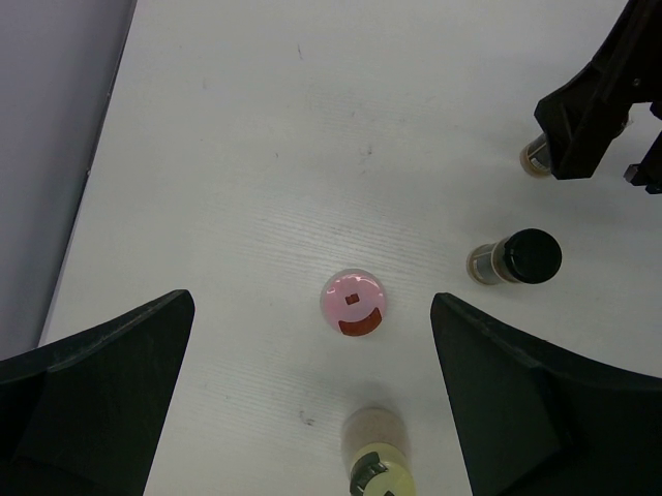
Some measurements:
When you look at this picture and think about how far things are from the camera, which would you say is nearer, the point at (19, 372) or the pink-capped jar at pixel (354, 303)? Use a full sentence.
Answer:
In the comparison between the point at (19, 372) and the pink-capped jar at pixel (354, 303), the closer to the camera is the point at (19, 372).
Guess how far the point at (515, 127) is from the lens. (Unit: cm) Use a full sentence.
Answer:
The point at (515, 127) lies at roughly 40.6cm from the camera.
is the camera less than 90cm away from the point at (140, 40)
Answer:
yep
